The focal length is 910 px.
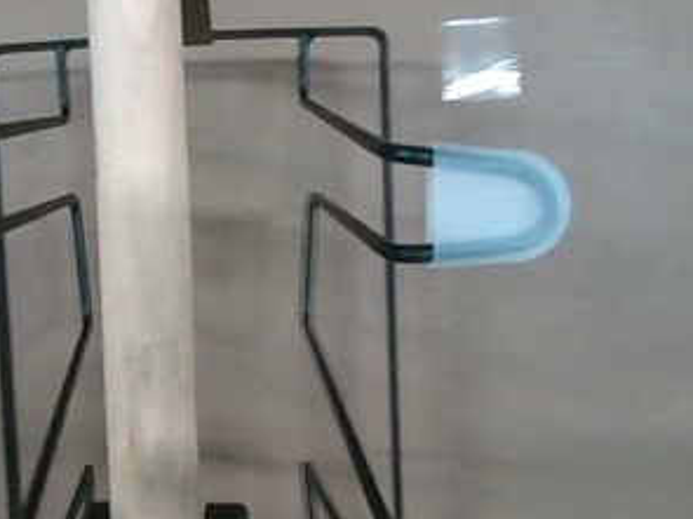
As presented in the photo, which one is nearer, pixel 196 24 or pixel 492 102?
pixel 196 24

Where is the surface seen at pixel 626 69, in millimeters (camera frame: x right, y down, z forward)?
(101, -70, 344)

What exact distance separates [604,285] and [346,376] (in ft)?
0.329

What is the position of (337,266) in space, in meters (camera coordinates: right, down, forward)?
(-0.004, 0.002, 0.340)

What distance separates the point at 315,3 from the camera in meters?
0.332

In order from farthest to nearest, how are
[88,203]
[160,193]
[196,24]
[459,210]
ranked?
[88,203] → [196,24] → [459,210] → [160,193]

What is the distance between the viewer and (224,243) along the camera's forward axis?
33.5cm

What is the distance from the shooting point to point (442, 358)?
0.346 meters

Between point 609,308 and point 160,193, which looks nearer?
point 160,193

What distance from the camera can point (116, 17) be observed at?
12.6cm

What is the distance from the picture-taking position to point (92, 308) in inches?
13.07

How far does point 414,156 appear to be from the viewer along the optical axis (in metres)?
0.193

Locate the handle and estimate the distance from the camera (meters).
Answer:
(135, 224), 0.128 meters

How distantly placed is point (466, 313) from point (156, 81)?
0.233 metres

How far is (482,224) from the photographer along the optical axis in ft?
0.522

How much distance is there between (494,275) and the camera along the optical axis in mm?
345

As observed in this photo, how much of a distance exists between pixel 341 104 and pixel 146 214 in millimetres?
215

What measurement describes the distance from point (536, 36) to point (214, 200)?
132 millimetres
